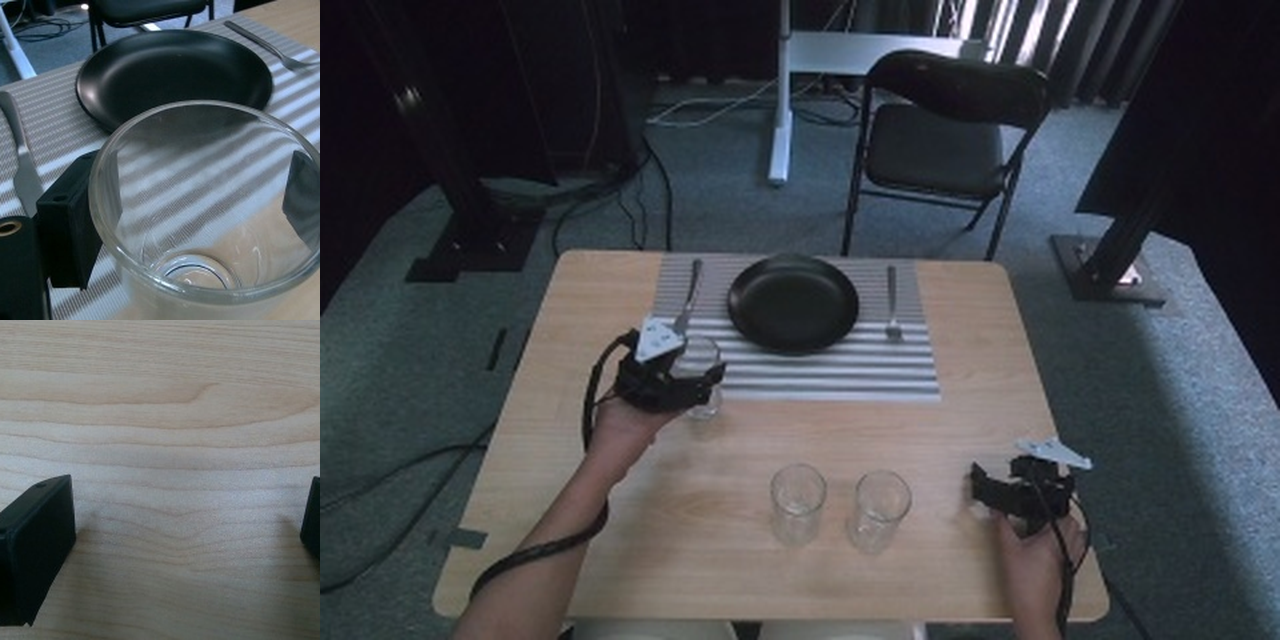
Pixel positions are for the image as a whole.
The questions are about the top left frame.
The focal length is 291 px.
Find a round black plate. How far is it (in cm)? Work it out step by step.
Position in the image: (173, 74)
Endpoints: (75, 90), (263, 61)
Span in the image = sqrt((263 - 75)**2 + (90 - 61)**2) = 190 px
Actual span ~ 21.1 cm
Distance = focal length * actual span / span in the image = 291 * 21.1 / 190 = 32.3 cm
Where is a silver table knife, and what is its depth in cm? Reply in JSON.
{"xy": [19, 149], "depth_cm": 27.6}
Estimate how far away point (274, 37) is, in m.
0.43
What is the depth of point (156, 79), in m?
0.34
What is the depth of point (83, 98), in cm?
29.4
